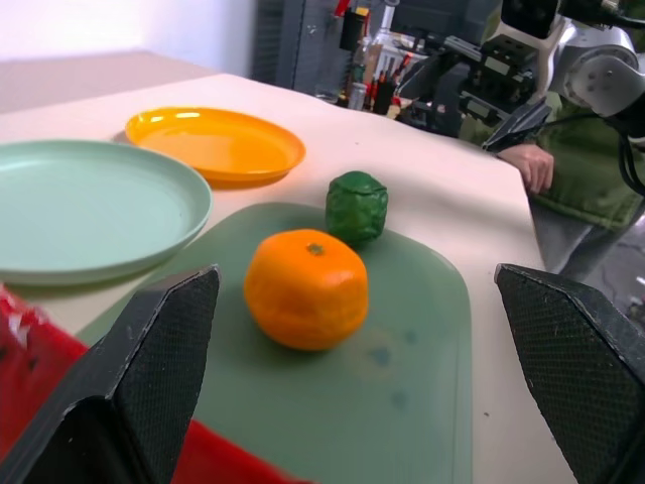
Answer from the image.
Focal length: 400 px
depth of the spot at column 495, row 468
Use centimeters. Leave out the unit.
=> 19.1
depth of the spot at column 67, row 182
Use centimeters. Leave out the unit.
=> 32.3
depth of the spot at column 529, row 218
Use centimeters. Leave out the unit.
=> 47.9
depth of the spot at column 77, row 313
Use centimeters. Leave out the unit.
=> 22.3
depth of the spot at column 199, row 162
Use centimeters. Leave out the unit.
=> 41.4
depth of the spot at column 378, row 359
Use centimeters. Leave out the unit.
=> 23.5
